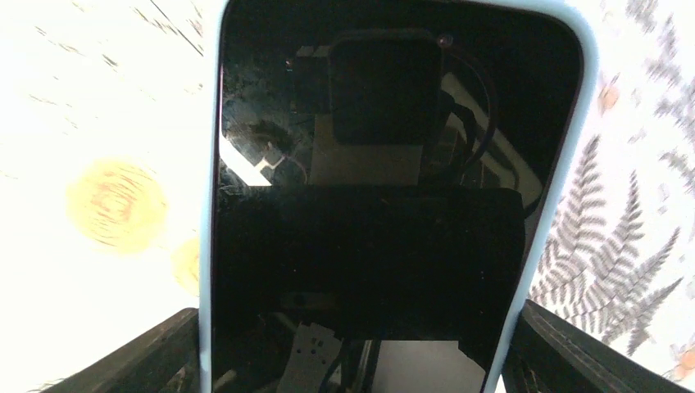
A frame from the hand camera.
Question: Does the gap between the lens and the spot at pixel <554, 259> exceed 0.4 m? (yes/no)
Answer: no

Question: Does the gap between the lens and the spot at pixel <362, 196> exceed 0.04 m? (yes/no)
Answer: yes

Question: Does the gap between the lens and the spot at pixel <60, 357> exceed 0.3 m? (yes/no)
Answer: no

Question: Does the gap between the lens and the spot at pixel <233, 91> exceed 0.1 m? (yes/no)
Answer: no

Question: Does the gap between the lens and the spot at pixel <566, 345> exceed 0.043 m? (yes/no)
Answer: yes

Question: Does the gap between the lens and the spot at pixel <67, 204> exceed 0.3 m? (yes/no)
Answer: no

